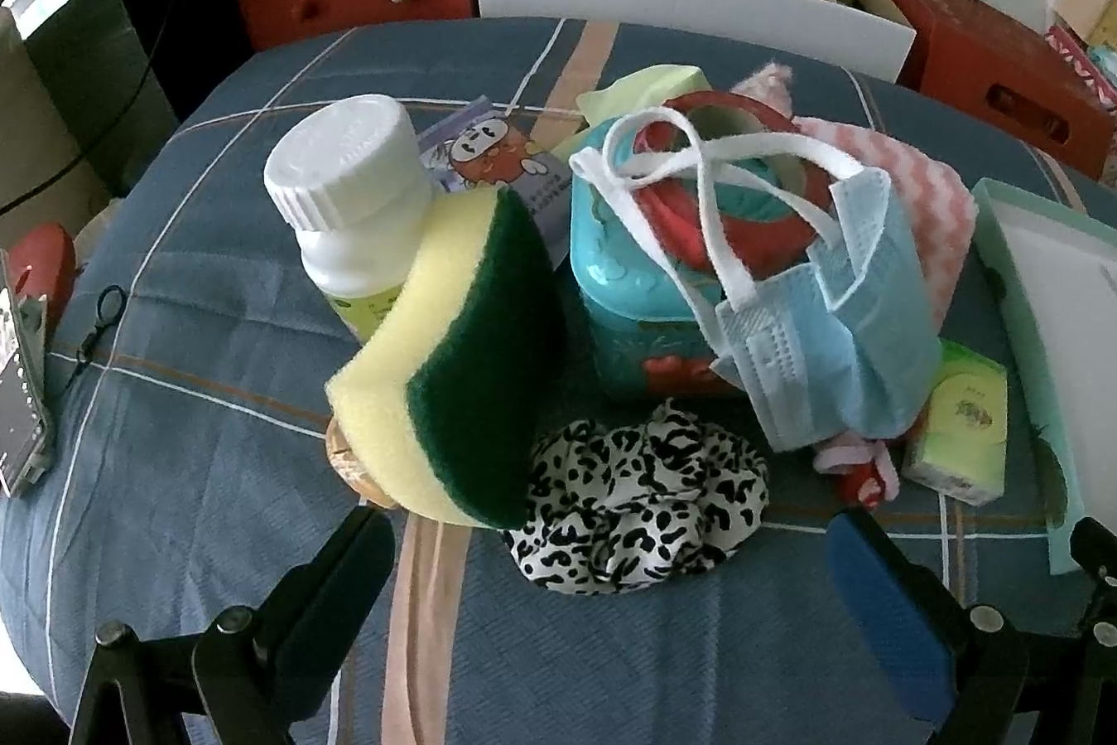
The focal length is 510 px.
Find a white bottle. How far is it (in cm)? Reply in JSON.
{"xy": [353, 194], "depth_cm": 12.9}
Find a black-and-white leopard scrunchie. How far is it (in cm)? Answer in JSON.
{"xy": [639, 500], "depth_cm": 14.9}
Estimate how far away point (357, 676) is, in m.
0.15
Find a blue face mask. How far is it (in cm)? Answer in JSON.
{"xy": [817, 326], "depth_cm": 11.6}
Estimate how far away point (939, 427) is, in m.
0.17
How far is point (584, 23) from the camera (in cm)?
34.9
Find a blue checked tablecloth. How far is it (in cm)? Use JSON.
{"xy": [610, 708], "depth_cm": 14.7}
